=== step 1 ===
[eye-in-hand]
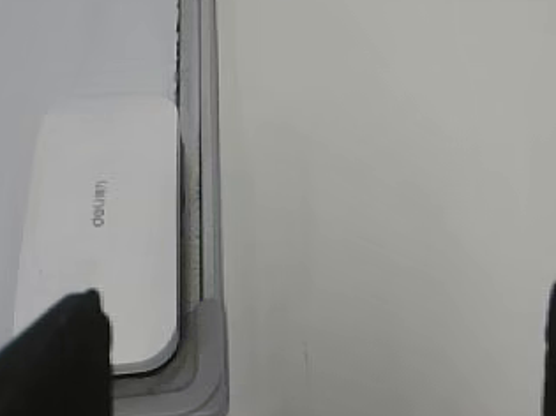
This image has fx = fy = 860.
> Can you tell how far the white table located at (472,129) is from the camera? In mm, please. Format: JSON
{"result_mm": 414}
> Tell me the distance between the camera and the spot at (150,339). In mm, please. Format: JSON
{"result_mm": 326}
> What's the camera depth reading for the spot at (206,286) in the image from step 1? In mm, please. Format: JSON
{"result_mm": 365}
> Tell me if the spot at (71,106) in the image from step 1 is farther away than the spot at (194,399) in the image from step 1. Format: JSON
{"result": true}
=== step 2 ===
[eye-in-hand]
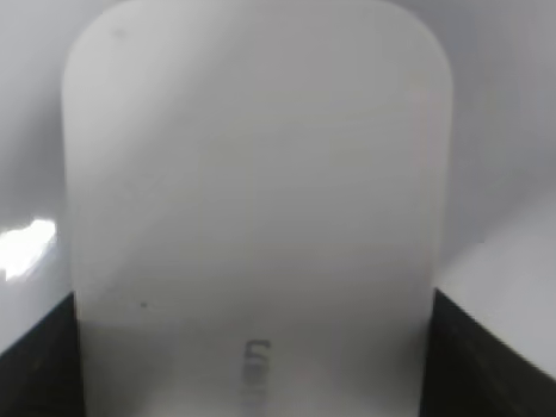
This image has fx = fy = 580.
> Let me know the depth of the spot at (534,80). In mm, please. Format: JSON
{"result_mm": 146}
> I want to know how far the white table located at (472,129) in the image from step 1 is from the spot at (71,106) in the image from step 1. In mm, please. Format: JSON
{"result_mm": 189}
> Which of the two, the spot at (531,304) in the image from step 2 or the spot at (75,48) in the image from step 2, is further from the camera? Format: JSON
{"result": "spot at (531,304) in the image from step 2"}
